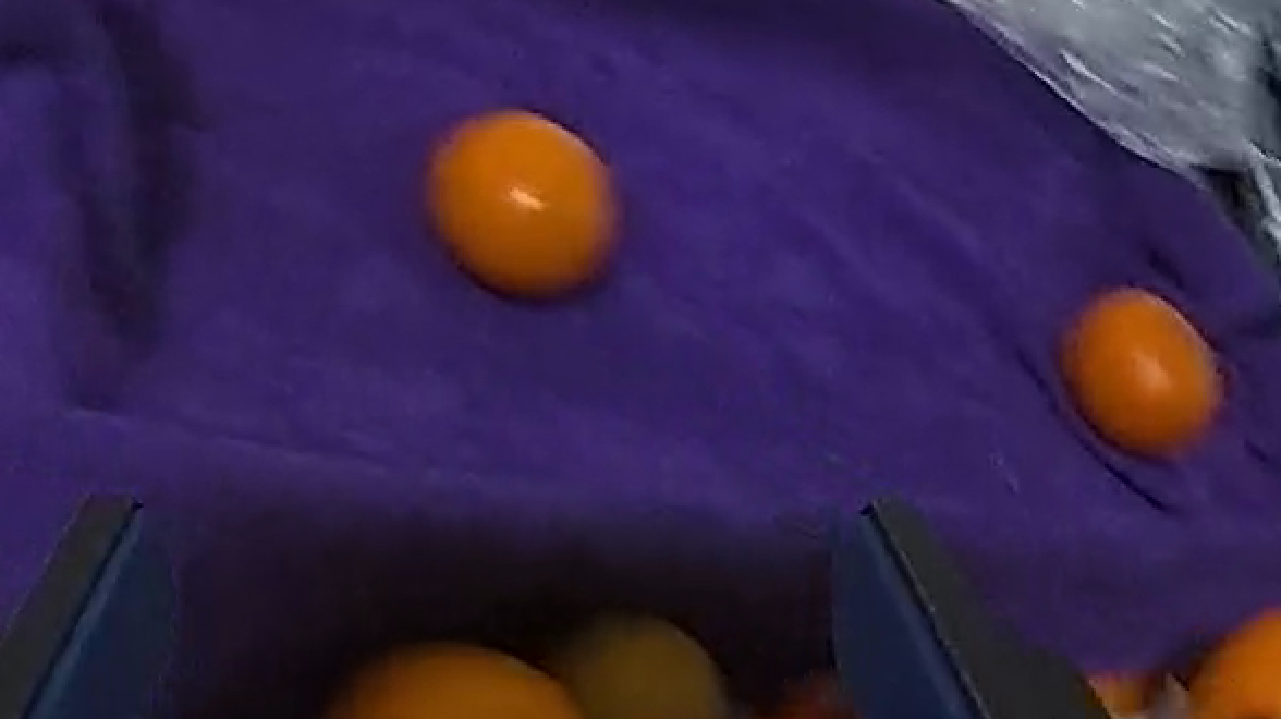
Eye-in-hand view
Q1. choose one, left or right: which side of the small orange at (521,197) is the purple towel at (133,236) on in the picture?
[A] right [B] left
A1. [B]

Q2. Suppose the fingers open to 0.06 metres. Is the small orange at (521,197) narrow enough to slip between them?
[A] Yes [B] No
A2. [A]

